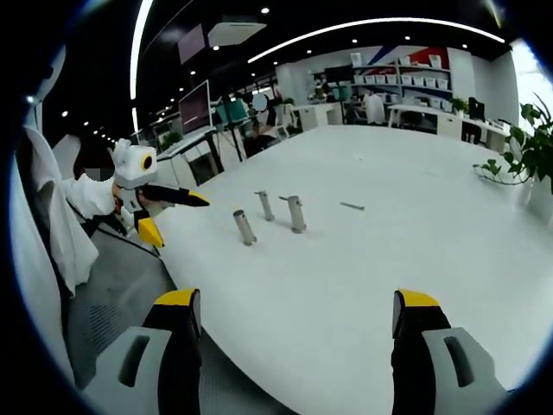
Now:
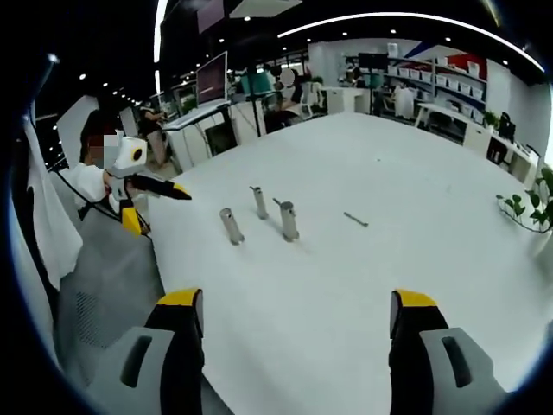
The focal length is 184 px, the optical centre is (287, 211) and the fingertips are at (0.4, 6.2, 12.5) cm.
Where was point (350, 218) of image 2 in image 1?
[347, 206]
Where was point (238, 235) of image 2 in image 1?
[251, 236]
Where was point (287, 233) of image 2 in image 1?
[295, 225]
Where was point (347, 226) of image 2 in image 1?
[347, 212]
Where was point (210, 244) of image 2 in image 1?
[225, 247]
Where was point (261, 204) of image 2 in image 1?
[267, 207]
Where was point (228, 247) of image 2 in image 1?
[242, 248]
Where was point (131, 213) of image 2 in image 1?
[148, 224]
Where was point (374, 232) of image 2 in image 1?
[370, 215]
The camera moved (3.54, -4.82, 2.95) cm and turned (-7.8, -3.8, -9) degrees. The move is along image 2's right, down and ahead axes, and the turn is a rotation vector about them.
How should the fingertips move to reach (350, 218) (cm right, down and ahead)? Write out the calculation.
Match in image 1: (347, 206)
Lens distortion: small
Without the rotation = (347, 206) rotated by (7.8, 3.8, 9) degrees = (363, 191)
Shift in y = 191 - 218 = -27 px
Pixels from centre = 191 - 211 = -20 px
Depth = (focal length * move down - pixels from centre * move ahead) / shift = (184 * (-4.82) - (-20) * 2.95) / (-27) = (-886.88 - (-59)) / (-27) = -827.88 / (-27) = 30.7 cm
Right of the camera: about 11.0 cm
Down from the camera: about 1.2 cm
Offset = (right, down, depth) - fingertips = (11.0, 1.2, 30.7) - (0.4, 6.2, 12.5) = (10.6, -5.0, 18.2) cm
Is that point where the fingertips would close? no
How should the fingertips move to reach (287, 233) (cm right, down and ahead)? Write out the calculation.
Match in image 1: (295, 225)
Lens distortion: small
Without the rotation = (295, 225) rotated by (7.8, 3.8, 9) degrees = (307, 202)
Shift in y = 202 - 233 = -31 px
Pixels from centre = 202 - 211 = -9 px
Depth = (focal length * move down - pixels from centre * move ahead) / shift = (184 * (-4.82) - (-9) * 2.95) / (-31) = (-886.88 - (-26.55)) / (-31) = -860.33 / (-31) = 27.8 cm
Right of the camera: about -0.1 cm
Down from the camera: about 3.2 cm
Offset = (right, down, depth) - fingertips = (-0.1, 3.2, 27.8) - (0.4, 6.2, 12.5) = (-0.5, -3.0, 15.3) cm
Is that point where the fingertips would close? no
